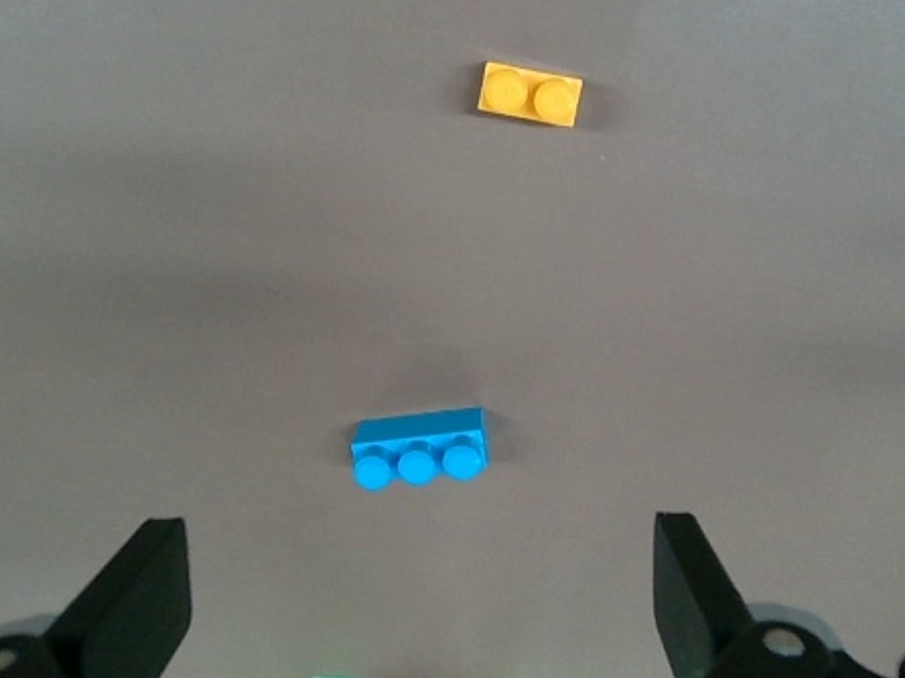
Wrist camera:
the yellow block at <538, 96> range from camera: 49.1 cm
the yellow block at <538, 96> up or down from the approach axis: Up
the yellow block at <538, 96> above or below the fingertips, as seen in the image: Above
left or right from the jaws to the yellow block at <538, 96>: Right
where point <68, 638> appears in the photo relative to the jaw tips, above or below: Below
